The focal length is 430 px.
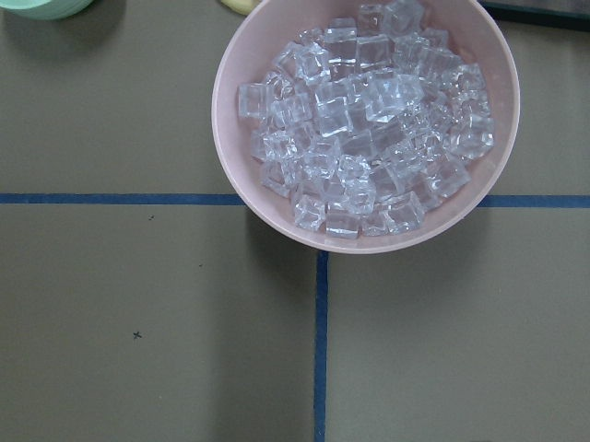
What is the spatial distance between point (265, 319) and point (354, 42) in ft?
0.78

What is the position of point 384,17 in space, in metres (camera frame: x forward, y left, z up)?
(0.318, -0.066, 0.151)

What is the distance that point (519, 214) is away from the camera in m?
0.36

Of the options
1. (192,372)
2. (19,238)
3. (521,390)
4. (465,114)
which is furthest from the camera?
(19,238)

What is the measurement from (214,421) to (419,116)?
0.999ft

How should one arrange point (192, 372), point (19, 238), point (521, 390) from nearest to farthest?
point (521, 390), point (192, 372), point (19, 238)

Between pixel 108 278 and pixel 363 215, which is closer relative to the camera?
pixel 363 215

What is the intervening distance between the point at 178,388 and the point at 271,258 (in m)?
0.14

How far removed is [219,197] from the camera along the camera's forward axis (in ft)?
1.28

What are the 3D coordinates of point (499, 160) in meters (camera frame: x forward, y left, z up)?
(0.275, -0.131, 0.038)

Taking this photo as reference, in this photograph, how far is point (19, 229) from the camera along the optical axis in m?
0.41

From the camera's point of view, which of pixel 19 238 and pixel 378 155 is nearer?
pixel 378 155

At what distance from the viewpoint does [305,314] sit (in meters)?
0.37

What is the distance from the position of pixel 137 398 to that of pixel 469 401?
28.5 cm

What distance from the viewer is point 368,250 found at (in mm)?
273

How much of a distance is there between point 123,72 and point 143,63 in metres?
0.02

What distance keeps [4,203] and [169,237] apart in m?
0.17

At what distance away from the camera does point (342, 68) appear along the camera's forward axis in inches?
12.95

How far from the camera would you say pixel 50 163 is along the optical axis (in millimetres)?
417

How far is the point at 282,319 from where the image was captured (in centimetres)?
37.2

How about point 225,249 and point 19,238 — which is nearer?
point 225,249

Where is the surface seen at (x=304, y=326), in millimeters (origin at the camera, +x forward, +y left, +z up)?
(369, -7, -93)

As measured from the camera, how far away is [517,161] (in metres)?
0.36
